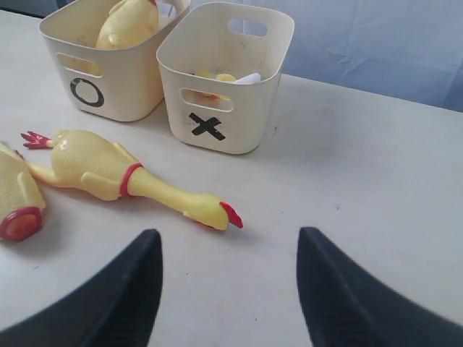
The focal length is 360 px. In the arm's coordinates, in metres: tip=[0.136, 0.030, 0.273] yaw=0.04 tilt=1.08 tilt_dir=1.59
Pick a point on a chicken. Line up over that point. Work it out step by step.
Chicken: pixel (23, 204)
Where the gripper would land: below the picture
Offset right in the picture ≈ -0.229 m
Offset up in the picture ≈ 0.186 m
Picture right, in the arm's axes = (cos(yaw), sin(yaw)) = (cos(0.04), sin(0.04)) = (0.999, 0.040)
Picture up, in the arm's axes = (-sin(yaw), cos(yaw)) = (-0.040, 0.999)
Move = offset right × picture right + offset up × picture up = -0.229 × (0.999, 0.040) + 0.186 × (-0.040, 0.999) = (-0.236, 0.177) m
Goal = tip + move = (0.136, 0.030) + (-0.236, 0.177) = (-0.100, 0.207) m
Length of the move = √((-0.236)² + 0.177²) = 0.295 m
Lined up already (within 0.02 m)? 0.295 ≥ 0.02, so no
